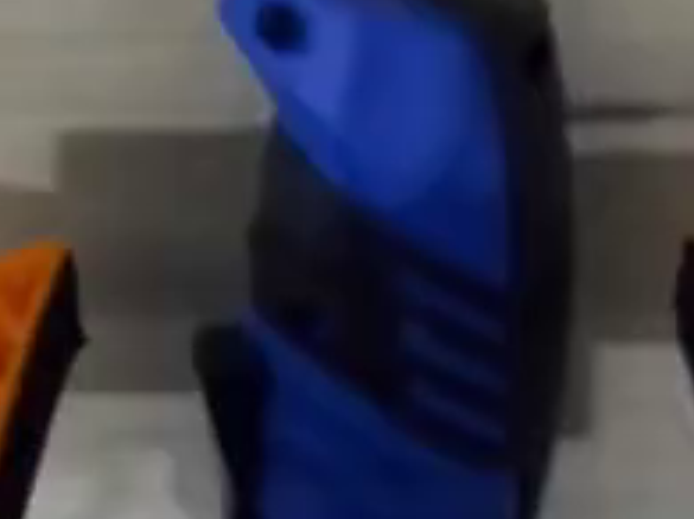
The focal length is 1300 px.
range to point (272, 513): 0.196 m.
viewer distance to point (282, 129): 0.190 m.
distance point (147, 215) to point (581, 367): 0.079 m.
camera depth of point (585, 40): 0.202 m.
